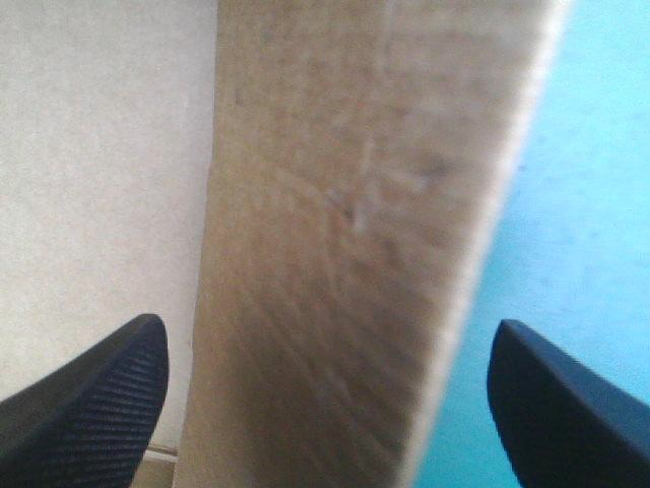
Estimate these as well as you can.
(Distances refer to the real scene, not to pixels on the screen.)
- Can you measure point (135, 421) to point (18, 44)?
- About 132 mm.
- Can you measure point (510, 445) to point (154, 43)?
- About 149 mm.
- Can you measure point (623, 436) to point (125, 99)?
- About 159 mm.
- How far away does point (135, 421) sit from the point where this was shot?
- About 104 mm.
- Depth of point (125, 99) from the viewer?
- About 165 mm.
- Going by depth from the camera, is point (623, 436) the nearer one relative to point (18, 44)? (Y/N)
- Y.
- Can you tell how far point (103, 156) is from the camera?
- About 171 mm.
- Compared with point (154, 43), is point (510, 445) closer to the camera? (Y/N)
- Y.
